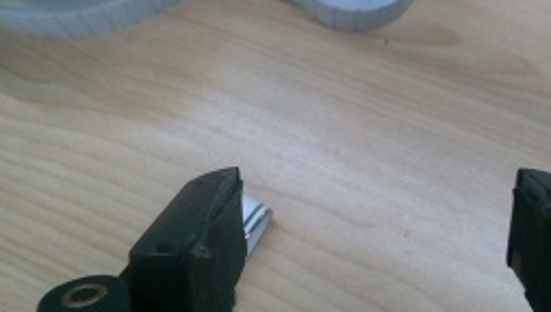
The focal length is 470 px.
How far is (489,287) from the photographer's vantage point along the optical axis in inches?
6.80

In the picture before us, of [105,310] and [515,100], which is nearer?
[105,310]

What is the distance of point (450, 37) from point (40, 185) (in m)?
0.186

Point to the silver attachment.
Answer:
(254, 219)

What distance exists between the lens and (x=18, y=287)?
0.197 meters

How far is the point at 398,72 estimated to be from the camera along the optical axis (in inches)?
7.99

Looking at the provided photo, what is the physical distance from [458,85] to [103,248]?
0.163 m

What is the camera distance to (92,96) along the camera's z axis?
0.714 ft

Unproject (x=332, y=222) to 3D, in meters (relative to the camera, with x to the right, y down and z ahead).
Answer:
(0.024, 0.027, 0.188)

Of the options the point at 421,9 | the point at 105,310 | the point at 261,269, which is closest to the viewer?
the point at 105,310

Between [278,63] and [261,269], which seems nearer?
[261,269]

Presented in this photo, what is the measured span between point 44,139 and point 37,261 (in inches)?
2.01

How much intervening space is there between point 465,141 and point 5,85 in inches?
7.93

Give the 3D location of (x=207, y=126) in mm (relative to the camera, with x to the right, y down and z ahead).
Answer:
(-28, -12, 207)

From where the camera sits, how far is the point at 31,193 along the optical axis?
0.207 metres

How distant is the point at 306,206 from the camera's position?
0.627ft

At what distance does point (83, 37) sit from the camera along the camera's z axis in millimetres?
227

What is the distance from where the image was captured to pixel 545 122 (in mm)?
188
